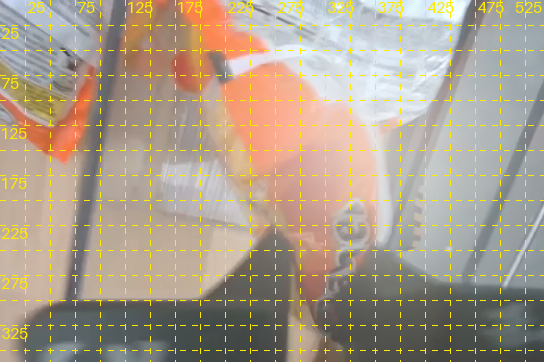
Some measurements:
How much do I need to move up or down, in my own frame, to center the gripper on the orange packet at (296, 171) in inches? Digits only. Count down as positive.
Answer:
-1.2
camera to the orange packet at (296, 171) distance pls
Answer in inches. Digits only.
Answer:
2.9
